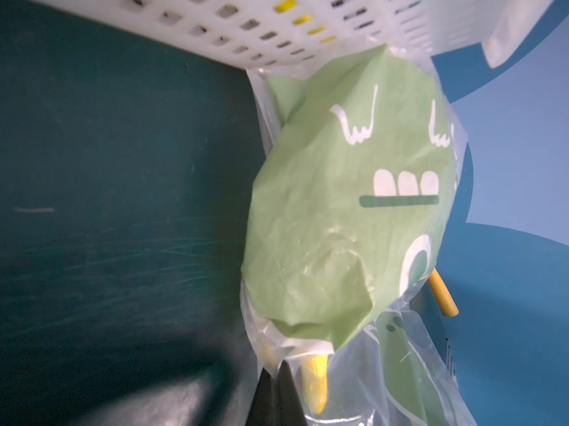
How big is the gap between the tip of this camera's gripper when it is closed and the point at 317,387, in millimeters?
26

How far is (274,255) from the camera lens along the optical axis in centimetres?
8.4

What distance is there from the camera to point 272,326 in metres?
0.09

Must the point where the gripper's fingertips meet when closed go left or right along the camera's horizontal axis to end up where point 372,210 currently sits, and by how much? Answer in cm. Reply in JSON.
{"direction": "right", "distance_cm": 3.6}

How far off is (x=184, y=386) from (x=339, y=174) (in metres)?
0.09

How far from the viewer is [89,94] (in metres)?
0.07

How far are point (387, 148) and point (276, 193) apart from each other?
0.162 ft

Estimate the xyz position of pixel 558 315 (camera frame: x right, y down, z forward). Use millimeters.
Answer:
(477, 166, 426)

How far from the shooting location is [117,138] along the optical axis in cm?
7.1

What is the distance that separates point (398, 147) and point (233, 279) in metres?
0.09

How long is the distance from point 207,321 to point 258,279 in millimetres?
24

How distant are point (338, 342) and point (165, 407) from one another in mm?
59

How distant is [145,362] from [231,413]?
0.04 m

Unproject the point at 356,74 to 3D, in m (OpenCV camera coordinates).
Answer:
(0.026, -0.047, 0.089)

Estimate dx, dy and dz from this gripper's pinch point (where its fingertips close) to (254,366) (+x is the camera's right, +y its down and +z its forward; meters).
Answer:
(-0.010, 0.010, 0.009)

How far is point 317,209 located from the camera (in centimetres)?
8.2

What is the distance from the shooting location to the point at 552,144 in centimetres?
39.0

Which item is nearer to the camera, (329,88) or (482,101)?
(329,88)

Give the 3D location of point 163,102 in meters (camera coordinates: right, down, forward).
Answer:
(-0.043, -0.037, 0.084)

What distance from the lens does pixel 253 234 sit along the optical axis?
0.279 feet

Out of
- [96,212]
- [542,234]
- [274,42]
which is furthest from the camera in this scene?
[542,234]

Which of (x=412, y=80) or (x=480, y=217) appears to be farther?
(x=480, y=217)

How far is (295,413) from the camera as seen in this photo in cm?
6.5

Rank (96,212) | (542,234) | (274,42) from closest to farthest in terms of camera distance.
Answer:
(96,212) → (274,42) → (542,234)

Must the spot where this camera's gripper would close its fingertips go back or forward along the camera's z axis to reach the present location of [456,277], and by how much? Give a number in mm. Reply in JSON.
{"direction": "forward", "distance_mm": 391}

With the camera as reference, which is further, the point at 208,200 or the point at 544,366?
the point at 544,366

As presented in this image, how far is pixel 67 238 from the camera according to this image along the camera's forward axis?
0.06 metres
